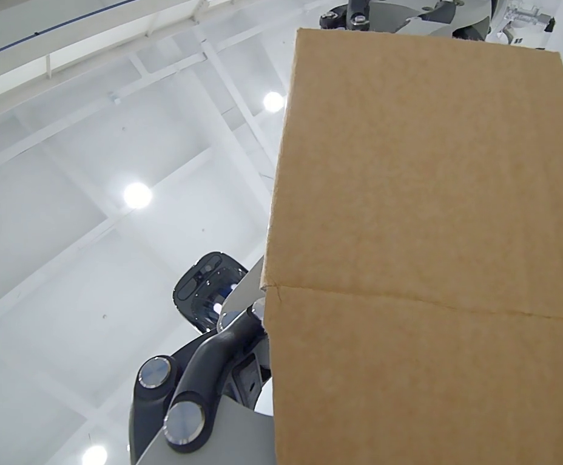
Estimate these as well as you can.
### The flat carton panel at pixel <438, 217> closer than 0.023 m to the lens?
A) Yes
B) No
B

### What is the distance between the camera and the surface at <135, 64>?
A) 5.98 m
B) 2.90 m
B

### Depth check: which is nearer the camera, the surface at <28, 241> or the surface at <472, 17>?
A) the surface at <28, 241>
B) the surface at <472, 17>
B

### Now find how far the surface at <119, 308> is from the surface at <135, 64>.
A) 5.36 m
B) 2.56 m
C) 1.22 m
B

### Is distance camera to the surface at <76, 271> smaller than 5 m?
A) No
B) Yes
B

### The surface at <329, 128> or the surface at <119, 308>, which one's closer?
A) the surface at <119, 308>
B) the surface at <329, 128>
B

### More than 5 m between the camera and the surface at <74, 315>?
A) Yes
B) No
B

